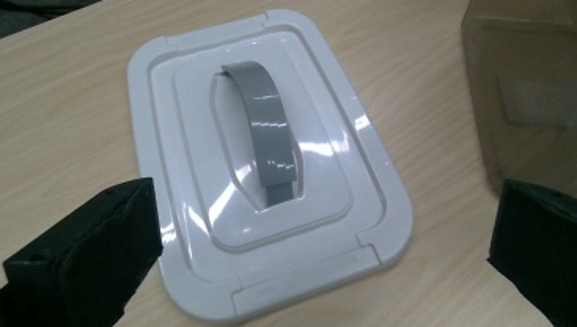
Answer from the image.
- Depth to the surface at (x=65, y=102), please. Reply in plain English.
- About 28.4 cm.
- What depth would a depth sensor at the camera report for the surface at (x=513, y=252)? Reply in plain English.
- Approximately 8.1 cm.
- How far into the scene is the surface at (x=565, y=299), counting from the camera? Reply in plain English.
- Roughly 6.9 cm.
